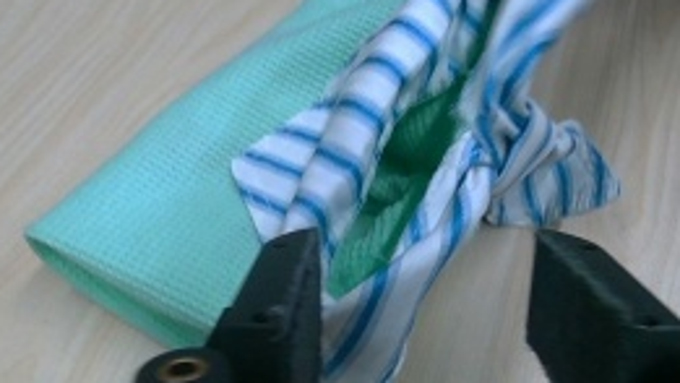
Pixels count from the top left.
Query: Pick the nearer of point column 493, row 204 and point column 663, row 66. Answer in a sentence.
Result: For point column 493, row 204 versus point column 663, row 66, closer to the camera is point column 493, row 204.
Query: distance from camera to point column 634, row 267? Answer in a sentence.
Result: As far as I can tell, point column 634, row 267 is 18.0 cm from the camera.
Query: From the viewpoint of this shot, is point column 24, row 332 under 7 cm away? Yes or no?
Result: No.
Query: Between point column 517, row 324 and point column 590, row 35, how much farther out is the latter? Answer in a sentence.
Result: In this image, point column 590, row 35 is behind point column 517, row 324 by roughly 7.9 cm.
